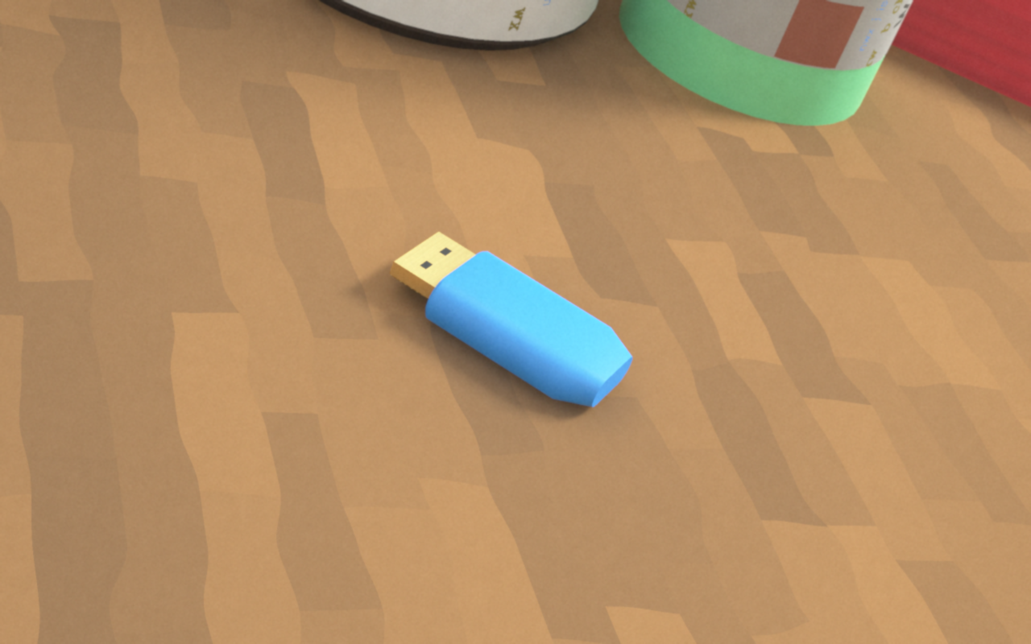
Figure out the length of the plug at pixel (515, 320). 4 cm
